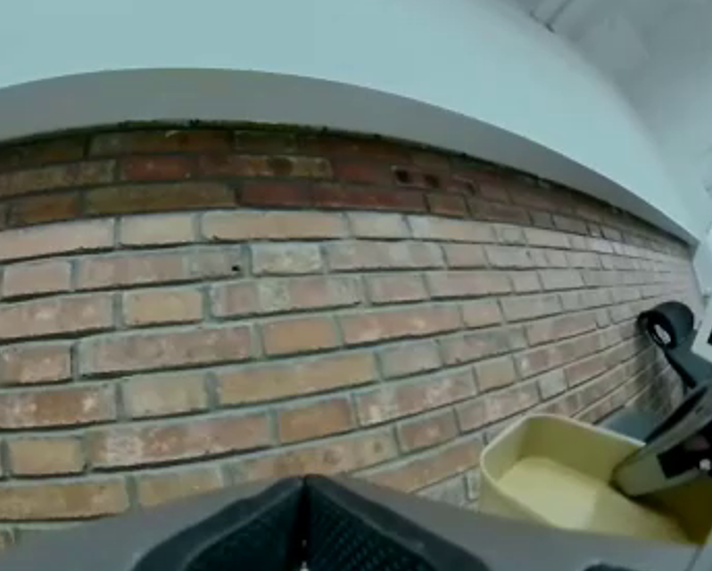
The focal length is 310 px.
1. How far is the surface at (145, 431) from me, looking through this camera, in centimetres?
29.1 centimetres, roughly.
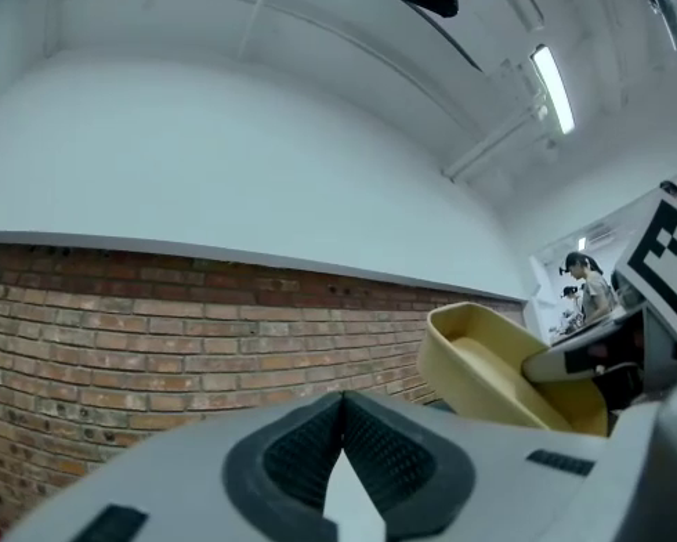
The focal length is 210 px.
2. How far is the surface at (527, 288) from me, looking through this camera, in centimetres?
234.6 centimetres, roughly.
